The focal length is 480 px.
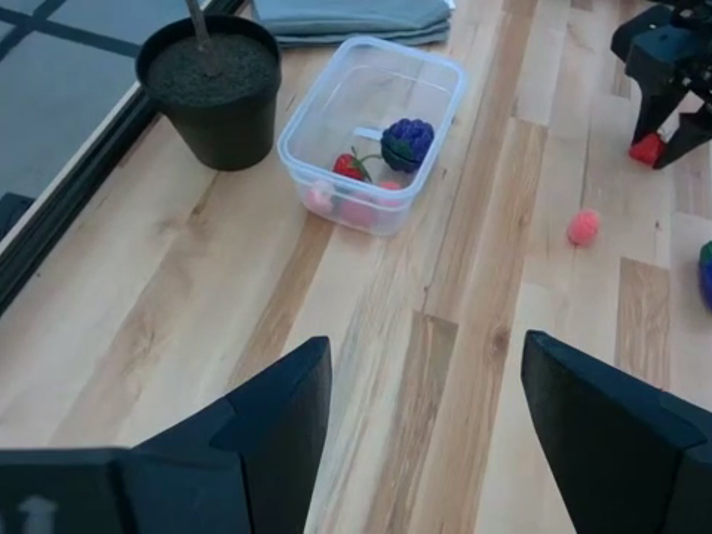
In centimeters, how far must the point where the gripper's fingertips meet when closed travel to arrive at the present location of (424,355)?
28.6

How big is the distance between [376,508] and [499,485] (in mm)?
90

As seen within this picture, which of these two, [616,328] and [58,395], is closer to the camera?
[58,395]

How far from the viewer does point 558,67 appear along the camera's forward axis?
1.868ft

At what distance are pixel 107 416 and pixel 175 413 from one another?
0.049 metres

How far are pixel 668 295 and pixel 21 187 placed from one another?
1.745 meters

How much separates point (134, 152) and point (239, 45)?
5.91 inches

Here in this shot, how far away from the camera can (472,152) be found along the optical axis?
49.8 centimetres

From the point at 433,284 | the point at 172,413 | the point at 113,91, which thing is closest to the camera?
the point at 172,413

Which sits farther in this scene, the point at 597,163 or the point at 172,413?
the point at 597,163

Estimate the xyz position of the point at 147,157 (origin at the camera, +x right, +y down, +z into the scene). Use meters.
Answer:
(-0.205, -0.108, 0.484)

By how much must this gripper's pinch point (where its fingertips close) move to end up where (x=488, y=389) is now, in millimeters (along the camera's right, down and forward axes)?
(89, 77, 265)

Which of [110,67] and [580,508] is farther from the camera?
[110,67]

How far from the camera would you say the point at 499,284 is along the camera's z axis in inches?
16.55

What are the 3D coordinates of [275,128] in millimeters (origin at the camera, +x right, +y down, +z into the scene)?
(-84, -145, 507)

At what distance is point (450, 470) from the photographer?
1.127 feet

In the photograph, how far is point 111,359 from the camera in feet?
1.253

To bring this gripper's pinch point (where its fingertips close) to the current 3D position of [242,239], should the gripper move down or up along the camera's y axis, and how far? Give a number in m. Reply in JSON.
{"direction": "up", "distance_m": 0.045}

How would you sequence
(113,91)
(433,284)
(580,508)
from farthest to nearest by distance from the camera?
(113,91)
(433,284)
(580,508)

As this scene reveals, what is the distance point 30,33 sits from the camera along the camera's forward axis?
1.902m

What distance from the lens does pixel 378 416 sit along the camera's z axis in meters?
0.363

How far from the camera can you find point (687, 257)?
437mm

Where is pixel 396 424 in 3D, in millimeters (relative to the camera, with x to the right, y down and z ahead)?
(31, 119, 360)

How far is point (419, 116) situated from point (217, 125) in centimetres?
22.2

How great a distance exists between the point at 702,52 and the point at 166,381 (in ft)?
1.650

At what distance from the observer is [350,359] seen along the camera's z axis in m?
0.385

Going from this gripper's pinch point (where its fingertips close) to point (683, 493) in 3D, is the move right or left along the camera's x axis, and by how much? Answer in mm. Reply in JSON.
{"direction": "right", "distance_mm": 23}
